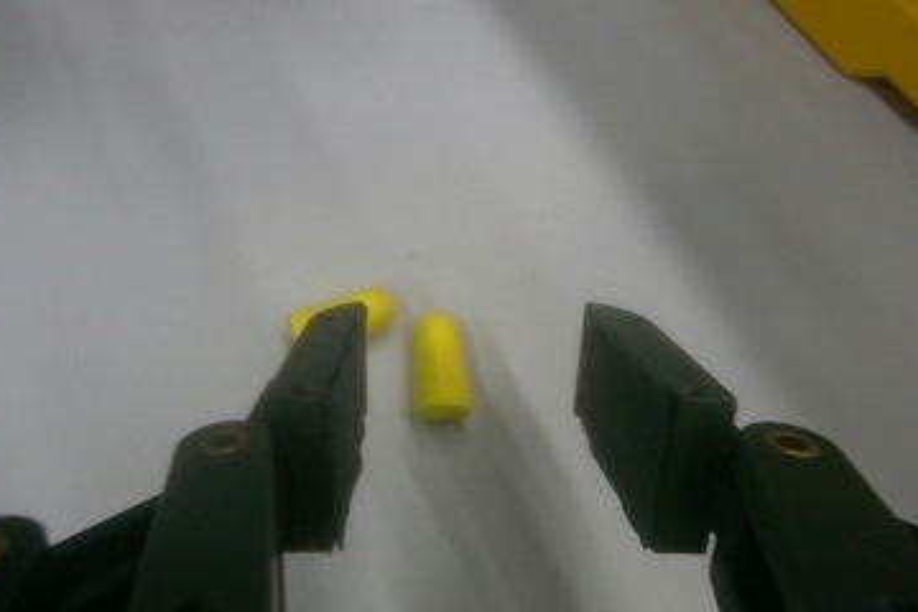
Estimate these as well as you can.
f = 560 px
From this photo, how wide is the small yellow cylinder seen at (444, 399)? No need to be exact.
1 cm
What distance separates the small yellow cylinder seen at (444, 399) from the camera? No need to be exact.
12 cm
